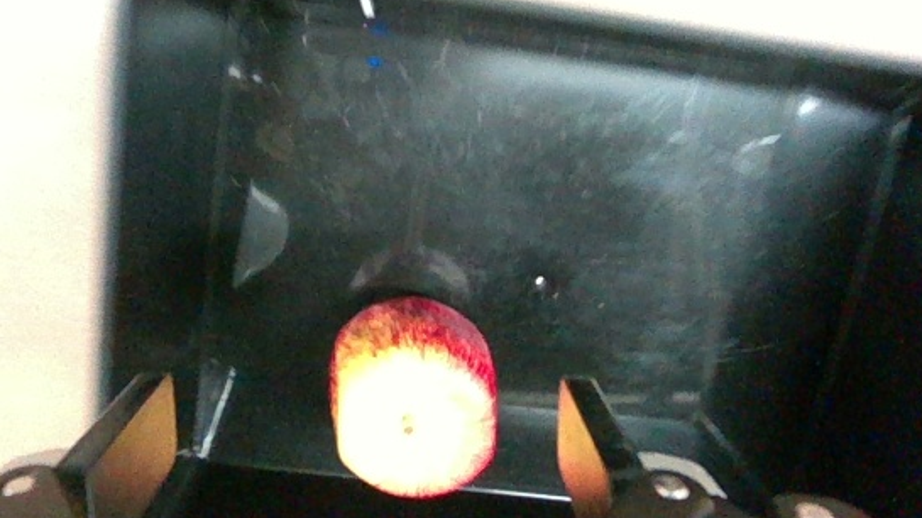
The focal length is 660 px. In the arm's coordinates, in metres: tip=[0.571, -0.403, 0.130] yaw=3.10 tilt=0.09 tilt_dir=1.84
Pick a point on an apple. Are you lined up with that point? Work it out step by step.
Apple: at (411, 393)
Spot straight below the gripper: (377, 251)
Error right in the picture ≈ 0.012 m
Error up in the picture ≈ -0.035 m
Picture right, in the arm's axes = (cos(yaw), sin(yaw)) = (cos(3.10), sin(3.10)) = (-0.999, 0.042)
Picture up, in the arm's axes = (-sin(yaw), cos(yaw)) = (-0.042, -0.999)
Move = error right × picture right + error up × picture up = 0.012 × (-0.999, 0.042) + (-0.035) × (-0.042, -0.999) = (-0.011, 0.035) m
Goal = tip + move = (0.571, -0.403) + (-0.011, 0.035) = (0.560, -0.368) m
Distance to move = √((-0.011)² + 0.035²) = 0.037 m
Lined up (within 0.02 m)? 0.037 ≥ 0.02, so no
